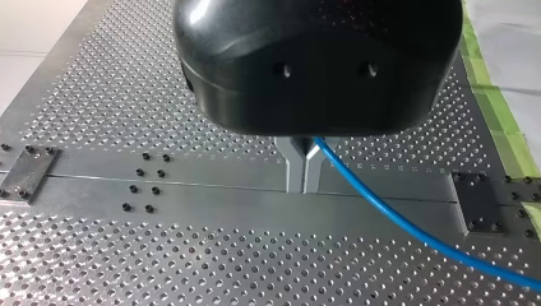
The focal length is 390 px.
- 3D distance between the spot at (111, 70) and the spot at (408, 158) (cm): 54
- 3D distance between the spot at (77, 19) and the spot at (123, 143) (cm): 40
- the spot at (408, 158) distance to camera (cm): 59
- the spot at (454, 88) depth (from camera) (cm): 69
- which nearer the spot at (111, 70) or the spot at (171, 200): spot at (171, 200)
